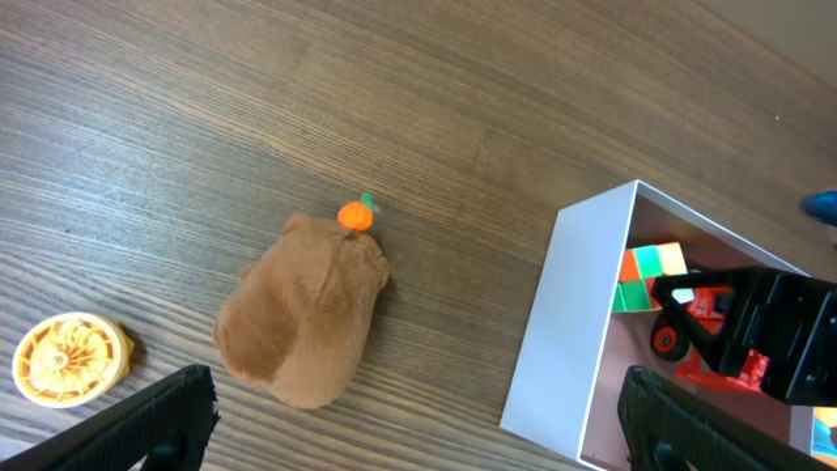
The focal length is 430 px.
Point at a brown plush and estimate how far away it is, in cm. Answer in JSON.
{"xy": [292, 326], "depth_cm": 21.8}
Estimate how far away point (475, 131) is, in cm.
37.1
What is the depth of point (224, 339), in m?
0.217
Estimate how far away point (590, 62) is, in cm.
43.0
